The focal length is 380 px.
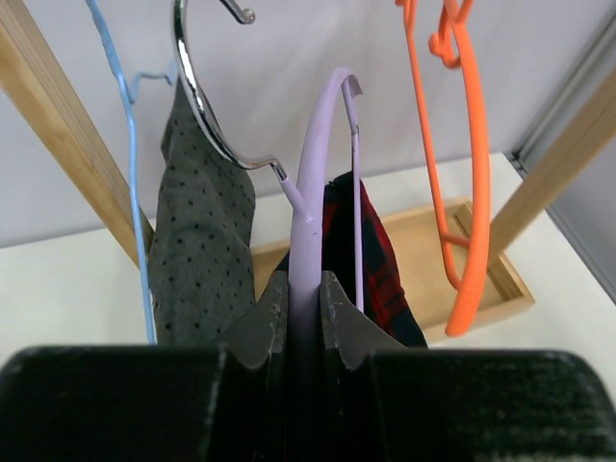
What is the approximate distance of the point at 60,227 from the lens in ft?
2.475

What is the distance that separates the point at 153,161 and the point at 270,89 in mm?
235

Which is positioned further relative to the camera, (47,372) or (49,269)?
(49,269)

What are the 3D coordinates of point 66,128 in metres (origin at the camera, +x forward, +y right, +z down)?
(0.238, -0.153, -0.062)

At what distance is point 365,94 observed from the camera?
0.650 metres

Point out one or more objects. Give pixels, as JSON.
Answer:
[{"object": "hanger", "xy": [322, 144]}, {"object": "hook", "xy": [197, 106]}]

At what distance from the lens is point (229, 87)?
0.571 m

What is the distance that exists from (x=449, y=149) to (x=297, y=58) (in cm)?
43.8

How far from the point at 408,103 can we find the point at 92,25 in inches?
19.57

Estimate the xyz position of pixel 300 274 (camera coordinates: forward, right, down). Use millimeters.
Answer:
(127, -4, 15)

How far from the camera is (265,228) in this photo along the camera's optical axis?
2.535ft

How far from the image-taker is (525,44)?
65.9 centimetres

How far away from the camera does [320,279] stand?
0.130 m

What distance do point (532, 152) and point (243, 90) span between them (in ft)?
2.269

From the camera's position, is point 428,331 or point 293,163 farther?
point 293,163

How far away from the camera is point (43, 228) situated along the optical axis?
0.746 meters

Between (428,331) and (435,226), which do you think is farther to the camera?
(435,226)

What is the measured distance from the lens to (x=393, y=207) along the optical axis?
79.4 cm
